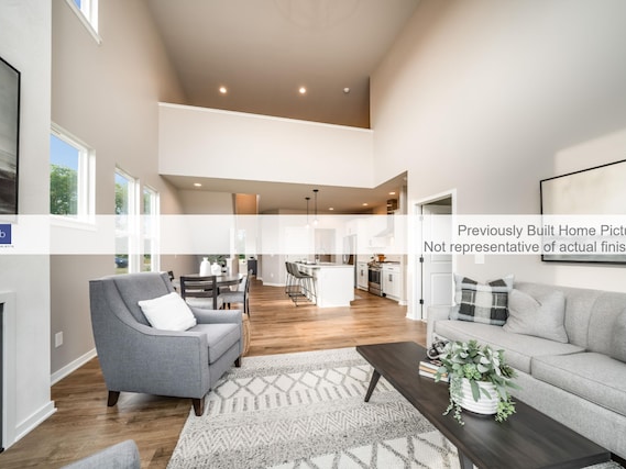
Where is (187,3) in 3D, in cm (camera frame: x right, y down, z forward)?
(-205, -376, 441)

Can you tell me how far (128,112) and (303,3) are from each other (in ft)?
10.7

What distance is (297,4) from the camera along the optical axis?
14.7ft

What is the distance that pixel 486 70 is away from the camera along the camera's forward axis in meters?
3.35

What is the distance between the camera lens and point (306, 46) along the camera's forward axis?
5.38 metres

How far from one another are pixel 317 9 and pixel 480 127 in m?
3.36

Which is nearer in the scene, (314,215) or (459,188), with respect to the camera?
(459,188)

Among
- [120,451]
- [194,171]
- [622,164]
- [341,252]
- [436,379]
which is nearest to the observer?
[120,451]

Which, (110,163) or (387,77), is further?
(387,77)

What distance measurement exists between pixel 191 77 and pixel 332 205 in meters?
4.93

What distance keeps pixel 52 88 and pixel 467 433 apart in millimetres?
3752

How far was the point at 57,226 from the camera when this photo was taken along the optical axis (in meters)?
2.39

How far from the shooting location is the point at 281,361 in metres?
2.83

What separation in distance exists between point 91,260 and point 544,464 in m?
3.77

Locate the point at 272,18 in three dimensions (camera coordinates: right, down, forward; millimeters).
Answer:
(-707, -3738, 4705)

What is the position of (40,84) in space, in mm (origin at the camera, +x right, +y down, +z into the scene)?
(-1890, -1042, 1850)

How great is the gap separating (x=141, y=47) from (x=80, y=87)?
204 cm

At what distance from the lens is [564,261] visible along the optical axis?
2478 millimetres

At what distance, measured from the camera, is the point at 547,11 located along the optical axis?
8.76 ft

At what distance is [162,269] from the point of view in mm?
5161

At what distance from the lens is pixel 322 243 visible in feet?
31.4

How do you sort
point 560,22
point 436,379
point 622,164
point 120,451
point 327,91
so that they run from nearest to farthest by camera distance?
point 120,451, point 436,379, point 622,164, point 560,22, point 327,91

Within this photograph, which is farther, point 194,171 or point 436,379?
point 194,171
